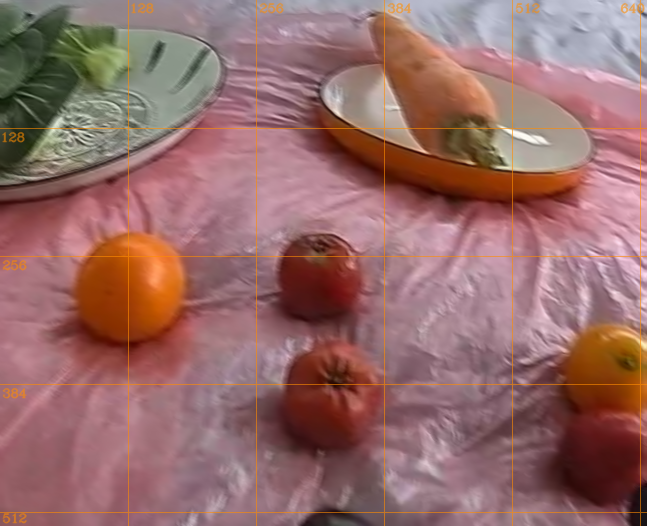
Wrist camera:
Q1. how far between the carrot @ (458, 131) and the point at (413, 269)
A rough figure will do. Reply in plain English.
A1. Around 10 cm, point to point.

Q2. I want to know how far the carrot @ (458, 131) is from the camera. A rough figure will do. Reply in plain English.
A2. Close to 32 cm.

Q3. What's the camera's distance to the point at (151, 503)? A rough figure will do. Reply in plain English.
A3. It's about 16 cm away.

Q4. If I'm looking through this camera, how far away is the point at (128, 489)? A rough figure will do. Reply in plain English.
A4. About 16 cm.

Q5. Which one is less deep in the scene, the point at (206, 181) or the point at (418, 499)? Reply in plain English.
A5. Closer: the point at (418, 499)

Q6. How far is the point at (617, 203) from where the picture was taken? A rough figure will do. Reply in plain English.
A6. Looks like 33 cm.

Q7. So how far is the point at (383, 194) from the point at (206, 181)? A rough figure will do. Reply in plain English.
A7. ~9 cm

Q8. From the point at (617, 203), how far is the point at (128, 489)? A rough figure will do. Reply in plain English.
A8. I get 30 cm.

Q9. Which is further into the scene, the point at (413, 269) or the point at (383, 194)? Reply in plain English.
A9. Looks like the point at (383, 194).

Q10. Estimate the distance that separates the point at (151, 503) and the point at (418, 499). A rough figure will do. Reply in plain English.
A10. My estimate is 8 cm.

